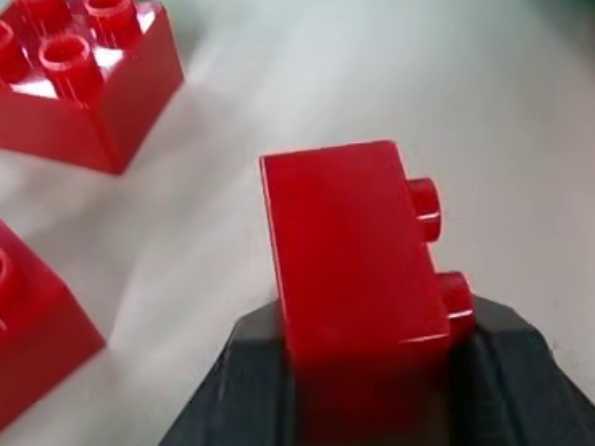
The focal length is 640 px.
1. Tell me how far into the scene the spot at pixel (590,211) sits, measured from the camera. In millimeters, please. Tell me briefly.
Its depth is about 119 mm.
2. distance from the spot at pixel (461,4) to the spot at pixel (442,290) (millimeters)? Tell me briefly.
Looks like 106 mm.
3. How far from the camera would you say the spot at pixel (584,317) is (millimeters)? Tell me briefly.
The depth is 105 mm.
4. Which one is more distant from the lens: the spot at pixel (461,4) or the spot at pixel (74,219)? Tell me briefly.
I think the spot at pixel (461,4).
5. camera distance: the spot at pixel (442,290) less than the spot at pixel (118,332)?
Yep
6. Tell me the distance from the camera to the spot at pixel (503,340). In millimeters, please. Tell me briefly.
Its depth is about 71 mm.
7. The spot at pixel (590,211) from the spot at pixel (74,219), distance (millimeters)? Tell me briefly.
Roughly 100 mm in a straight line.
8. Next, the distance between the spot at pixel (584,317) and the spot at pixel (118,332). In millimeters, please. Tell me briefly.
My estimate is 80 mm.
